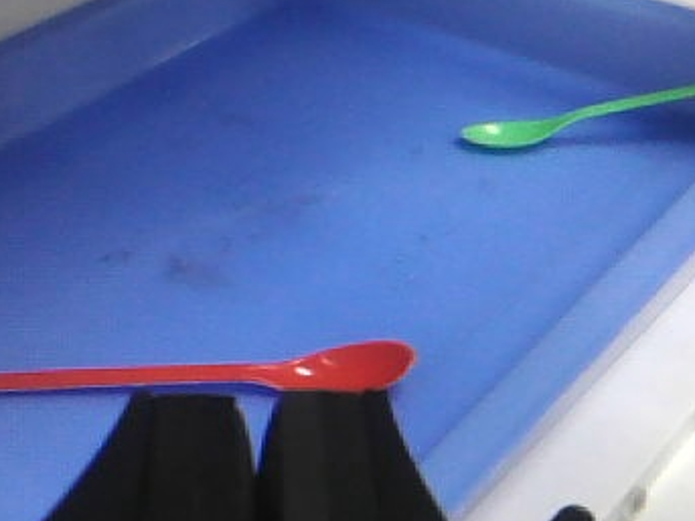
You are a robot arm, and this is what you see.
Q1. Does the photo show a red spoon? Answer yes or no.
A1. Yes.

